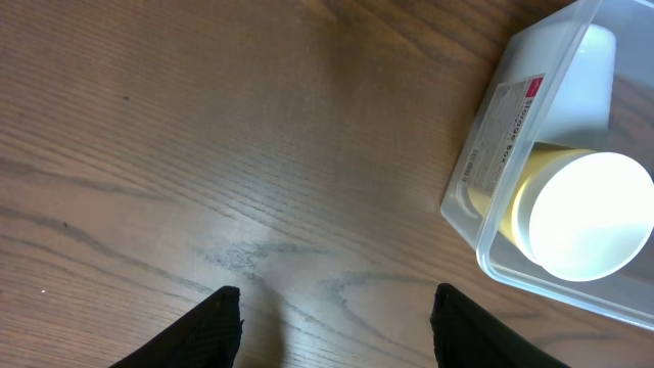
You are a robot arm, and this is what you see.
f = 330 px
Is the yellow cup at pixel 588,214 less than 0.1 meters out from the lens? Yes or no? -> no
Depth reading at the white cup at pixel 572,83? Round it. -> 0.21 meters
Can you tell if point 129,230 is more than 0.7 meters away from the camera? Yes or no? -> no
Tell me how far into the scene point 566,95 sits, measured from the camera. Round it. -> 0.21 meters
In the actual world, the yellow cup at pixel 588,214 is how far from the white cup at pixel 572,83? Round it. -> 0.08 meters
